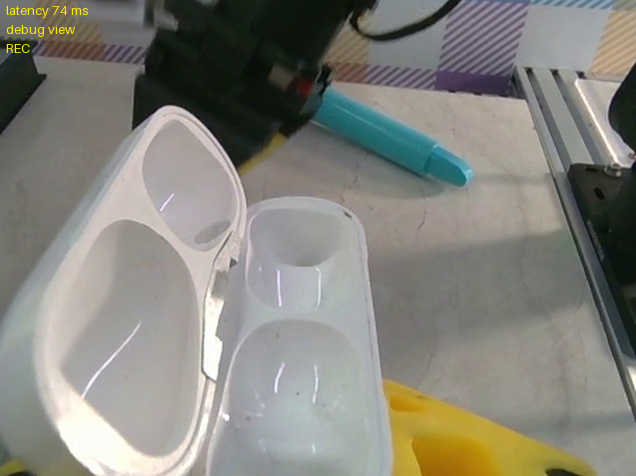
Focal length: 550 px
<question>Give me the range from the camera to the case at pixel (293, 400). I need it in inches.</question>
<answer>2.5</answer>
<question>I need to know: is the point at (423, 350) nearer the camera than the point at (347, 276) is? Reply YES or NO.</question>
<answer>NO</answer>
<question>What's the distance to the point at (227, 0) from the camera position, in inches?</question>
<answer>9.0</answer>
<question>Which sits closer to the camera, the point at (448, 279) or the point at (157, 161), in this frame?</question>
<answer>point at (157, 161)</answer>
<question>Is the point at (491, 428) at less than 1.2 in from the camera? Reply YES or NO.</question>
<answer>NO</answer>
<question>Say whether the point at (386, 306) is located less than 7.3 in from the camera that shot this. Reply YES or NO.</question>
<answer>NO</answer>
